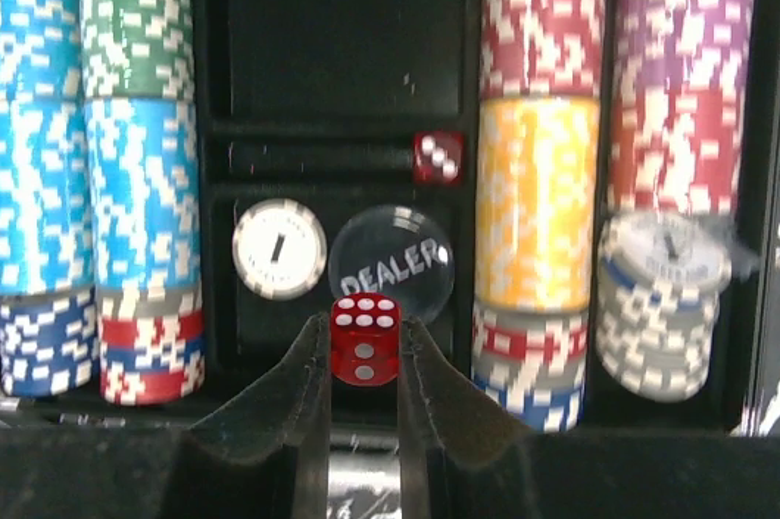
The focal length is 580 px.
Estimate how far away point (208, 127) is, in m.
0.217
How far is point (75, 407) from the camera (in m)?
0.228
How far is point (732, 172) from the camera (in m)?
0.172
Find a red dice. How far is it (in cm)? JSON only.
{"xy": [364, 318], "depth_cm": 14.0}
